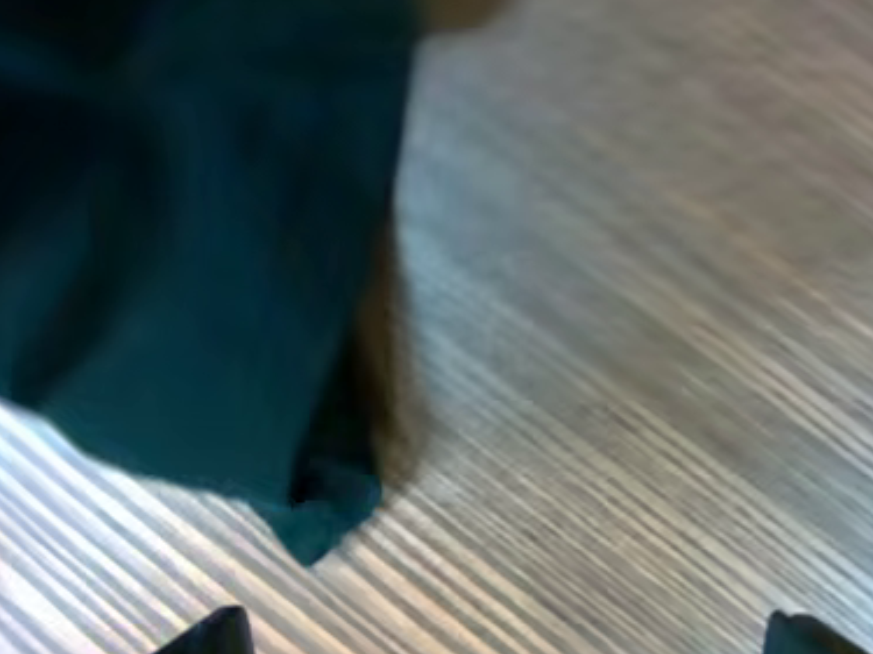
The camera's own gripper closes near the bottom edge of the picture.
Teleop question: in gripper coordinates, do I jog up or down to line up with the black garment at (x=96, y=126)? up
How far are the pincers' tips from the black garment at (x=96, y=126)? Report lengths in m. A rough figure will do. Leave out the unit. 0.13
